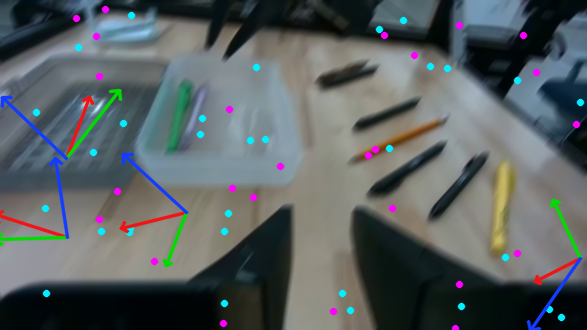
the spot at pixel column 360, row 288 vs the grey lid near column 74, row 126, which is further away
the grey lid near column 74, row 126
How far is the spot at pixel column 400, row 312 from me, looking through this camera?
6.8 centimeters
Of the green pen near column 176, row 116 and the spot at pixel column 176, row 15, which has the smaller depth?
the green pen near column 176, row 116
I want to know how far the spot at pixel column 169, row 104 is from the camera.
32.9 centimeters
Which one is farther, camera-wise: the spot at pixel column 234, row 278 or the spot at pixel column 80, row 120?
the spot at pixel column 80, row 120
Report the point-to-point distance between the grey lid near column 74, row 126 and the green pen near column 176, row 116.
10.2 centimeters
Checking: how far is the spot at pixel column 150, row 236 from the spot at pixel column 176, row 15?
61.2 centimeters
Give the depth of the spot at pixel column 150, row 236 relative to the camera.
22.5 centimeters
